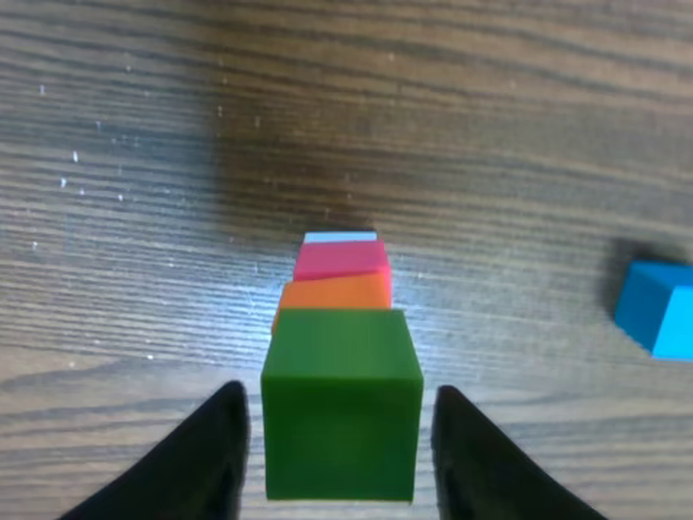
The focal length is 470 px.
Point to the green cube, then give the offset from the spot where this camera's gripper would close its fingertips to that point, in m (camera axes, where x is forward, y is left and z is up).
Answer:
(341,425), offset (-0.016, 0.000, 0.001)

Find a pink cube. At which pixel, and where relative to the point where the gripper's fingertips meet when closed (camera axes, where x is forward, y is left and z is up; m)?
[341, 260], offset (0.032, 0.000, 0.030)

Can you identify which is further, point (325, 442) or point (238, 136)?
point (238, 136)

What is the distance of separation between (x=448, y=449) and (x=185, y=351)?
0.136 m

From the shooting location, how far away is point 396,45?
0.155 metres

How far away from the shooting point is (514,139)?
164 mm

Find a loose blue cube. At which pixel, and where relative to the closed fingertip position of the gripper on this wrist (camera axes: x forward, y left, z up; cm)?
(683, 309), offset (6.0, -11.3, 1.4)

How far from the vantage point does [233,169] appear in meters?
0.167

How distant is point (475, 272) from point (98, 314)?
0.148 m

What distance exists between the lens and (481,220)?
0.569ft

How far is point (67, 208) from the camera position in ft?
0.558

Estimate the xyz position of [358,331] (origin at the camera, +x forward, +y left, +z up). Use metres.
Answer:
(0.092, -0.002, -0.014)

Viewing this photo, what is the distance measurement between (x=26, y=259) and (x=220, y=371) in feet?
0.280

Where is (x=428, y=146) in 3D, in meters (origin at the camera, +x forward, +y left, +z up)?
(0.165, -0.028, 0.039)

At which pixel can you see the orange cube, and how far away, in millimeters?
(335, 293), 110 millimeters

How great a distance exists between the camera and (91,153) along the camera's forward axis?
16.4 cm

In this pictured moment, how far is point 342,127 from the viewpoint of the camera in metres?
0.163

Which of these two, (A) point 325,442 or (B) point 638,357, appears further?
(B) point 638,357

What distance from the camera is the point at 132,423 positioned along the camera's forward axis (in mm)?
200
